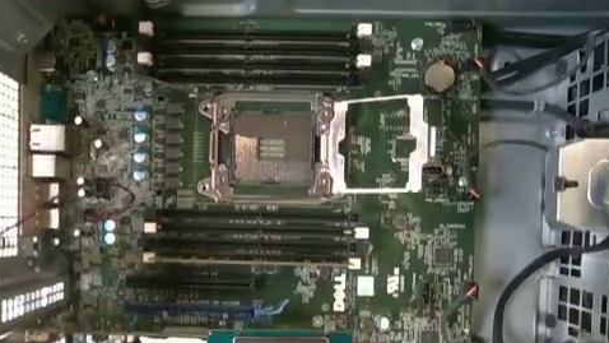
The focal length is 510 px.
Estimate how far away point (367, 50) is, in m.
0.337
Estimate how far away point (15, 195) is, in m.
0.319
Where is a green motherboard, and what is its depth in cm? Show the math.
Position in the image: (272, 170)
Endpoints: (70, 224), (473, 224)
Apparent size = 473 - 70 = 403 px
Real size ≈ 28.5 cm
Depth = focal length · real size / apparent size = 510 · 28.5 / 403 = 36.1 cm
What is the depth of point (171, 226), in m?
0.352
